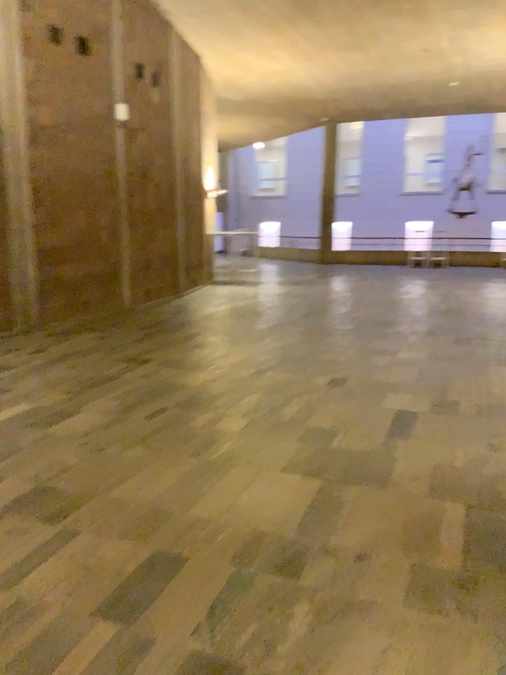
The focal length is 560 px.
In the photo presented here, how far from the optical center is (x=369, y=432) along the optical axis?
12.1 feet

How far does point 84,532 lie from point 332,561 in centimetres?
108

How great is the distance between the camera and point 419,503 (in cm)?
275

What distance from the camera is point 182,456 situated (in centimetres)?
329

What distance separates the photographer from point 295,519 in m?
2.61

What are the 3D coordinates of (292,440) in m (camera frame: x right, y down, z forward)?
(0.26, 0.70, 3.55)

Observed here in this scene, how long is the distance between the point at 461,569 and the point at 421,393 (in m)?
2.40

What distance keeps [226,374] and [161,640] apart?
3.16 metres

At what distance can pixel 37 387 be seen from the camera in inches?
180

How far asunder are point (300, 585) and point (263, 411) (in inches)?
78.5

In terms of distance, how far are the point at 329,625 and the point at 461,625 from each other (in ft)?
1.50

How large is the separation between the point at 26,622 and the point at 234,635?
2.38 feet

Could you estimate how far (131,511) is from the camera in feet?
8.71

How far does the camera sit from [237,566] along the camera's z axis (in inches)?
88.7

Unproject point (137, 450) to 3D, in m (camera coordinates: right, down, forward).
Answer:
(-0.69, 0.72, 3.36)

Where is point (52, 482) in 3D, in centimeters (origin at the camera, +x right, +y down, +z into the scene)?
(-105, 80, 294)

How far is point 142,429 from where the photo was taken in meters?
3.69

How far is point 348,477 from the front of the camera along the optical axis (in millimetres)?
3041
